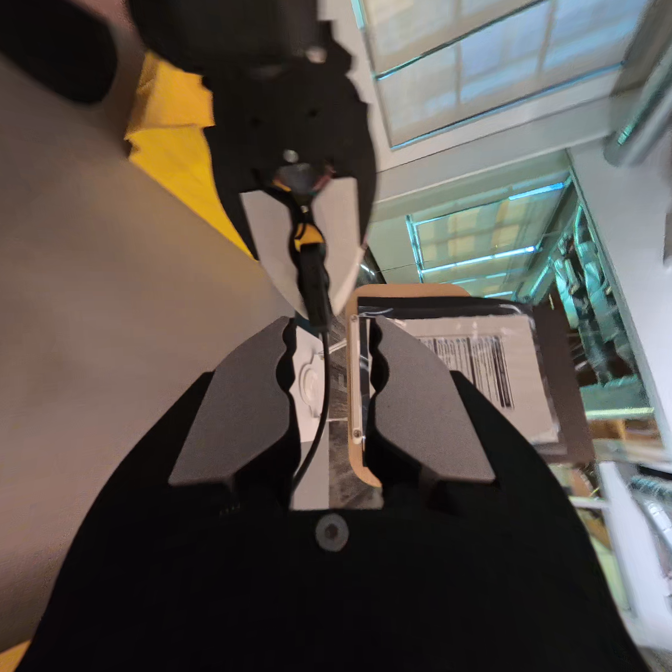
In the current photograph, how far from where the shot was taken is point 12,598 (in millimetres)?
184

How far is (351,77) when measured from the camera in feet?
8.019

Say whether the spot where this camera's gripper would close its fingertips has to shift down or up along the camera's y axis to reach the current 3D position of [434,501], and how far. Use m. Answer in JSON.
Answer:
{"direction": "down", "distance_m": 0.045}

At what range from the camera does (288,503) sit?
0.456 meters

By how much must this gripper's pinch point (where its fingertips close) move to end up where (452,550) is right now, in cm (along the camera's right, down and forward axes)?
(2.1, 4.3, -9.7)

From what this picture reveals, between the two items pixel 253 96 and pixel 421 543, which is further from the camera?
pixel 253 96

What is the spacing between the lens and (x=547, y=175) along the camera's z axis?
300.4 cm

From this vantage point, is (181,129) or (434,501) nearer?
(434,501)

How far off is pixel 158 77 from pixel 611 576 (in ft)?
16.225

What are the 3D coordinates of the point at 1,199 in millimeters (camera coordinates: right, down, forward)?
(-240, -98, 203)

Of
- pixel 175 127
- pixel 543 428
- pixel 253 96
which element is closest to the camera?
pixel 253 96

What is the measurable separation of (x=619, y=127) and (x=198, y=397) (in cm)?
398.7

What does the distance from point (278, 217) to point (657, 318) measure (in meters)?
3.216

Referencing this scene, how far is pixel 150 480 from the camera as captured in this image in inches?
2.45

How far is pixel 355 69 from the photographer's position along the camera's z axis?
239.3 centimetres

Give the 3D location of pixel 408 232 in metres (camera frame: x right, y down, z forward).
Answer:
(1.163, -1.651, 4.516)

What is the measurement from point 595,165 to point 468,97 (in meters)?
1.343

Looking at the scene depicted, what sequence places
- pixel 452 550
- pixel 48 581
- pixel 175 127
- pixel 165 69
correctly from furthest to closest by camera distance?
pixel 165 69 → pixel 175 127 → pixel 48 581 → pixel 452 550

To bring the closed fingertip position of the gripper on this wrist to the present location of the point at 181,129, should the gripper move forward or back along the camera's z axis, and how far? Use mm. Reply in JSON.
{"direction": "forward", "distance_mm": 111}

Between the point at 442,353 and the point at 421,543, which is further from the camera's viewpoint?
the point at 442,353

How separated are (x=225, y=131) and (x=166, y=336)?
23.4cm

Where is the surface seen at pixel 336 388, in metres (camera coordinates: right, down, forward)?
(0.008, 0.462, 2.492)

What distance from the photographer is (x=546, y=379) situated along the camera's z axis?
0.459 meters

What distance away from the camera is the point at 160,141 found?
0.887 feet

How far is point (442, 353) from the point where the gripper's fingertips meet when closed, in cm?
39.0

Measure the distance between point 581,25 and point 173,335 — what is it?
3.774 meters

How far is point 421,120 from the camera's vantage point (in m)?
2.888
